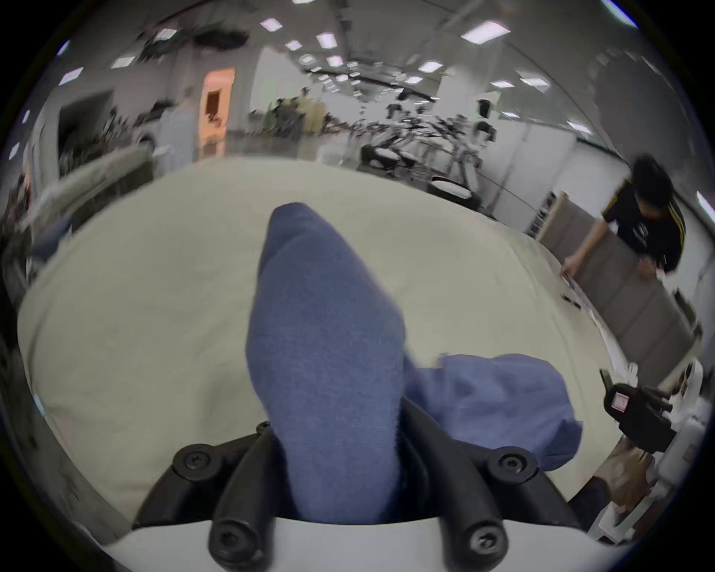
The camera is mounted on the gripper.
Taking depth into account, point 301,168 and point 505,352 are 0.88m apart.
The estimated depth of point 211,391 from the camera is 0.15m.
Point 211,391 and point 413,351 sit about 0.23m from each other.
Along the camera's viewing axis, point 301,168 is 0.75m out.
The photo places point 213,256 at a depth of 0.28m.
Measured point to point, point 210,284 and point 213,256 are 0.07m apart.
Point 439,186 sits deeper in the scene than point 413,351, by 1.99m.
